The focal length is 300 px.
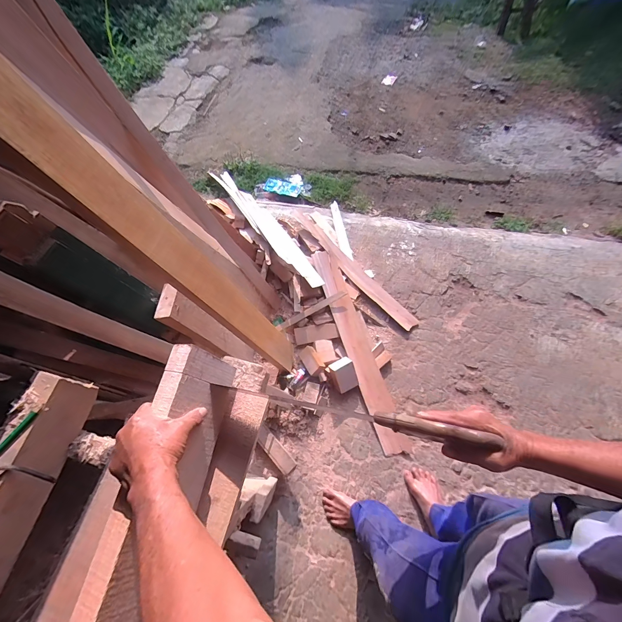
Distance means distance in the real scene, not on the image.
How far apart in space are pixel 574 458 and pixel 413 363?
0.959m

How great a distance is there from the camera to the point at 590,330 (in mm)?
1355

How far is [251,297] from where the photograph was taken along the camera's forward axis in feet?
4.164

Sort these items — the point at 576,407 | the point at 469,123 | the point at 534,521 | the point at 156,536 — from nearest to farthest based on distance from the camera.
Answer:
the point at 156,536, the point at 534,521, the point at 576,407, the point at 469,123

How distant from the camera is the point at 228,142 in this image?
210.8 centimetres

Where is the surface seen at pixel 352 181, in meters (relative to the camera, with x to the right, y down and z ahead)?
(0.264, -0.833, 1.923)

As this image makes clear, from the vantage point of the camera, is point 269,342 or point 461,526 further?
point 269,342

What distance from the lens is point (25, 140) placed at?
19.47 inches

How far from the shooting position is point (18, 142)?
0.486 metres

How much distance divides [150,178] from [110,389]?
0.644m

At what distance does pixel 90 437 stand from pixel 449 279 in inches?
59.74

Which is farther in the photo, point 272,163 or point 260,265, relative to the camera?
point 272,163

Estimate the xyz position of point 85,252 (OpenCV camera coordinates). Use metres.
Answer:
(-0.537, -0.140, 0.710)

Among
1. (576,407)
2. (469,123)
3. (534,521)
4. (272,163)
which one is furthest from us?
(469,123)

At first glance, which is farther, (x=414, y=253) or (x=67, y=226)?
(x=414, y=253)

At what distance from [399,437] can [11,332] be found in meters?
1.270

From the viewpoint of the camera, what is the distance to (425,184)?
6.223 ft

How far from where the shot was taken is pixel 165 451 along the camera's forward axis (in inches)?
15.05

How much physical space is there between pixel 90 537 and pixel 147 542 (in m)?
0.423

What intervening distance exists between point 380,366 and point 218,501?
36.90 inches

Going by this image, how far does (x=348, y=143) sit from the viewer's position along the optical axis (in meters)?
2.062

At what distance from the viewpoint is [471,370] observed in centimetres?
131.6

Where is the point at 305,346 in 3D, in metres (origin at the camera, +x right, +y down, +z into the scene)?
(-0.027, 0.158, 1.335)
